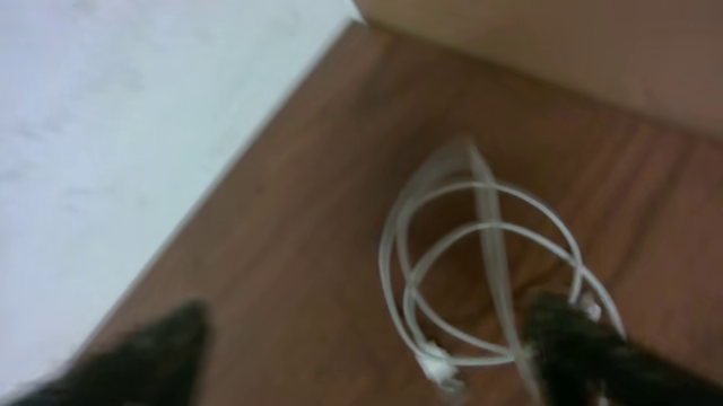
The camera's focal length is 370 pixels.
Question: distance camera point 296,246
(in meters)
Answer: 0.28 meters

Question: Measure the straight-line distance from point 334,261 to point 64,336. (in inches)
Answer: 11 inches

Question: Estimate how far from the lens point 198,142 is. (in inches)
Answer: 13 inches

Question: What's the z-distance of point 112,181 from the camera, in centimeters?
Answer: 31 centimeters

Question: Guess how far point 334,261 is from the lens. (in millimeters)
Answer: 263 millimeters

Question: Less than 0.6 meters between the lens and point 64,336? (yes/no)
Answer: yes

